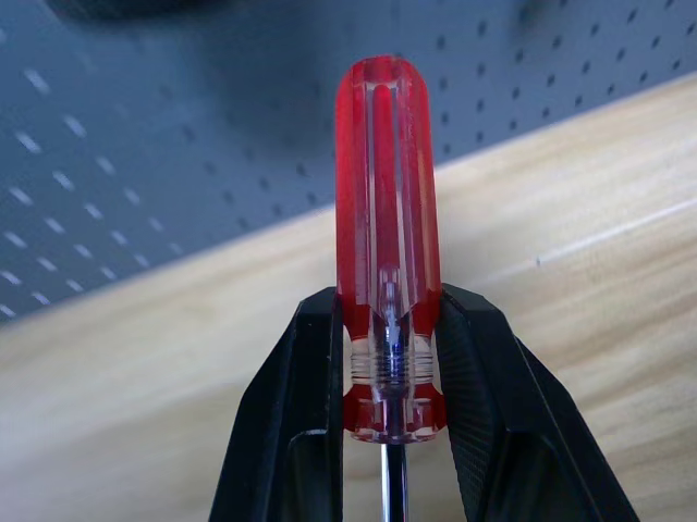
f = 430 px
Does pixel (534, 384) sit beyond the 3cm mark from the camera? Yes
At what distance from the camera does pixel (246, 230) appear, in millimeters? 270
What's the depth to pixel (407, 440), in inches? 3
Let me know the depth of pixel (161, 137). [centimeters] 21
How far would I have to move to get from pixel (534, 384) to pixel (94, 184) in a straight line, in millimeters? 225
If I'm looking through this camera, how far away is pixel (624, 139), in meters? 0.27
